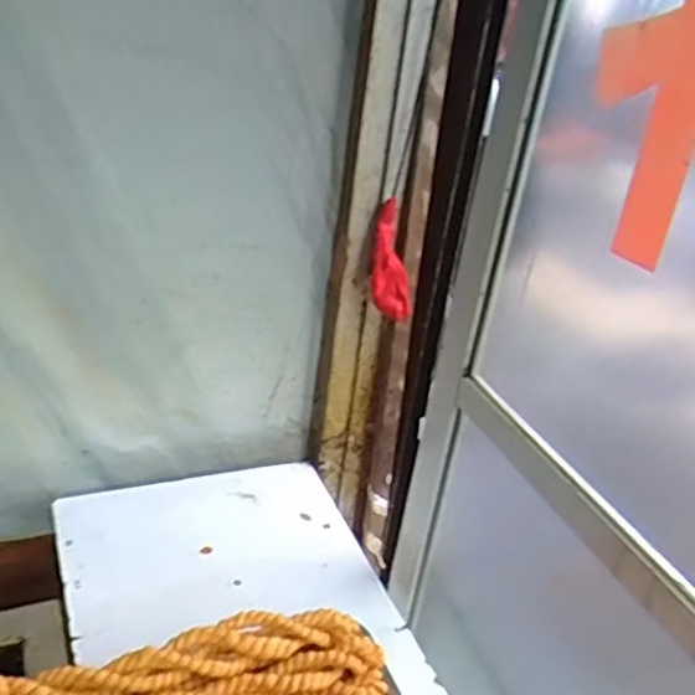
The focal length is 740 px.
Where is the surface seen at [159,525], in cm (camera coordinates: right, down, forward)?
(-27.5, 26.0, 108.3)

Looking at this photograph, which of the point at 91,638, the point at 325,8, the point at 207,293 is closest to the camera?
the point at 91,638

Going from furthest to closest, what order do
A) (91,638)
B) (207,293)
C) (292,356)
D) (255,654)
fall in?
1. (292,356)
2. (207,293)
3. (91,638)
4. (255,654)

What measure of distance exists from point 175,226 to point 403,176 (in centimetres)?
33.0

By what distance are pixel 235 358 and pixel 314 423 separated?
0.197 metres

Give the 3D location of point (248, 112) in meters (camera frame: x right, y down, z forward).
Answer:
(-0.132, -0.316, 0.994)

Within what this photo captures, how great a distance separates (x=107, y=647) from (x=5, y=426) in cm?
36.1

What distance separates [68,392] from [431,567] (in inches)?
22.34

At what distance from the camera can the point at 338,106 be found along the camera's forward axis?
40.90 inches

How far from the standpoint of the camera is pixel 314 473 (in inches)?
48.03

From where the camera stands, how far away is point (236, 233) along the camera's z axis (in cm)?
105.7

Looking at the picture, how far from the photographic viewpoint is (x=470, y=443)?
2.818ft

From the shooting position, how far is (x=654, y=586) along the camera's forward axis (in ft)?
1.921

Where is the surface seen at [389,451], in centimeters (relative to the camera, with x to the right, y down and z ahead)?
(7.1, 17.6, 126.1)

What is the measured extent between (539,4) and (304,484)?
77.3cm

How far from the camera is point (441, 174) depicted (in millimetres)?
1104

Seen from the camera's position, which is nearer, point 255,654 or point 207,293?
point 255,654

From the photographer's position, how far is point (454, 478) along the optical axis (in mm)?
907

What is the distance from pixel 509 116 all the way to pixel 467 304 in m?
0.215

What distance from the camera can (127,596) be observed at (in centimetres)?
93.4

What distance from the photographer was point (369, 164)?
103.8 cm

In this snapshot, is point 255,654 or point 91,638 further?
point 91,638

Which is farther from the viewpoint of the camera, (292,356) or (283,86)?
(292,356)
